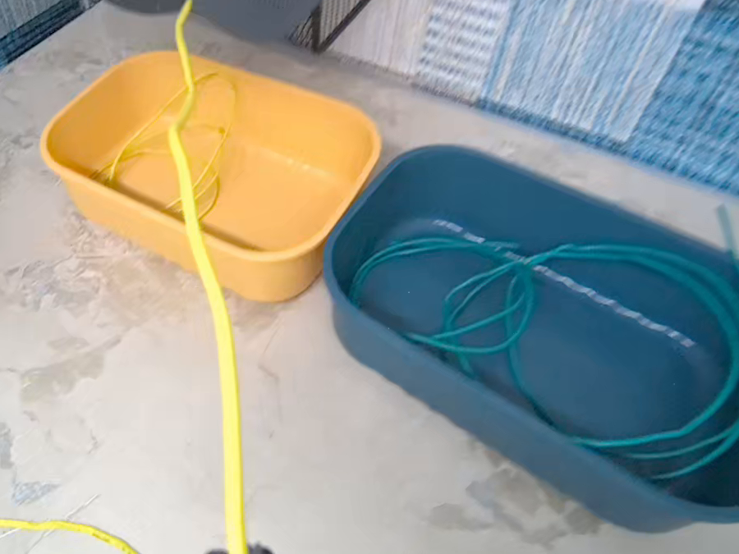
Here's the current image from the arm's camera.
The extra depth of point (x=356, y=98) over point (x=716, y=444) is 20.9 centimeters.
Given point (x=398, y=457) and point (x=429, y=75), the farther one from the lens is point (x=429, y=75).
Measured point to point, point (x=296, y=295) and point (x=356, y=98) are 23.8 centimeters apart.
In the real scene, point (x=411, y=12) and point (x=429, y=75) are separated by 6.1 centimeters, point to point.
